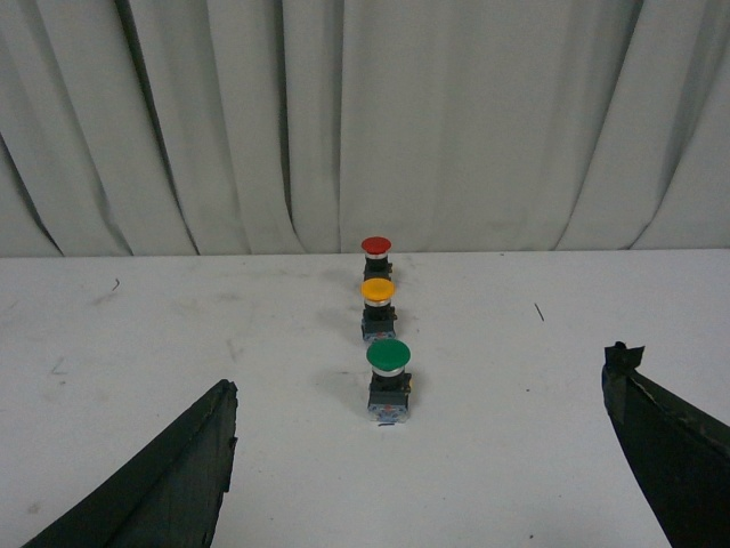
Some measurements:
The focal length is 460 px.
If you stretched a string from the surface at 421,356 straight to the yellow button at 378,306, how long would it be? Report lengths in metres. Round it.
0.08 m.

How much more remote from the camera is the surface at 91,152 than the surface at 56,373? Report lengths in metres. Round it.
0.11 m.

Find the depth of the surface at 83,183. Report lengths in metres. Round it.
0.65 m.

